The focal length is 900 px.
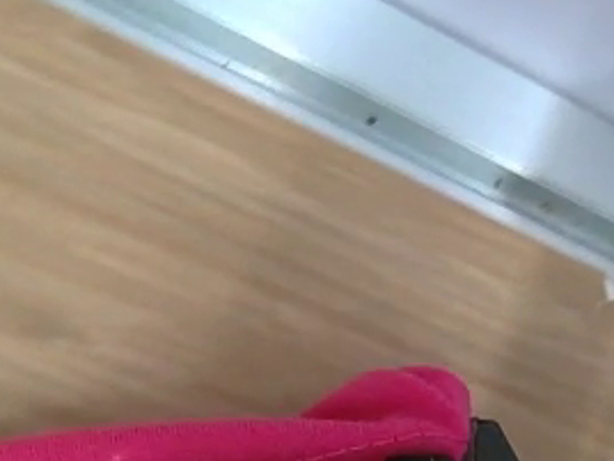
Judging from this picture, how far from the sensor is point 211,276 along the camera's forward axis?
16.4cm

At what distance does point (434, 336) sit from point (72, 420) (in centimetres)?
6.4

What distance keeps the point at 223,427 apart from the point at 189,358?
1.6 centimetres

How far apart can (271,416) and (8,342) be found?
0.146 feet

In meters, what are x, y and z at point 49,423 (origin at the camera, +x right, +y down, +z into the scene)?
(-0.042, 0.032, 0.155)

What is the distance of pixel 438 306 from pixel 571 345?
0.092 feet

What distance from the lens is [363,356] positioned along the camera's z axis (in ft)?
0.54

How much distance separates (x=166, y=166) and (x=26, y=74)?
27 millimetres

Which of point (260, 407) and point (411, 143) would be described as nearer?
point (260, 407)

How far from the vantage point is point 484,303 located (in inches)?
6.65

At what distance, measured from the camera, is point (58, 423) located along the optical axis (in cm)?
15.5

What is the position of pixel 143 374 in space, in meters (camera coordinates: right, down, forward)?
(-0.027, 0.025, 0.159)

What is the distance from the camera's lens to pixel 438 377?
6.16 inches

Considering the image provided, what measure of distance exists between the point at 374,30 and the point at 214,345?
71 mm

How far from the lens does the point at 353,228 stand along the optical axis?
0.554 feet

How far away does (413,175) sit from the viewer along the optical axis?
17.3 centimetres

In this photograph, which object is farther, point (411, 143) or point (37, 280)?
point (411, 143)

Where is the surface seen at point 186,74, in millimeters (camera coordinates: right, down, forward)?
(-21, -27, 170)

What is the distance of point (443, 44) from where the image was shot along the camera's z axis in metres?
0.19

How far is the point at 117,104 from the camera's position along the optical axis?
0.17 metres
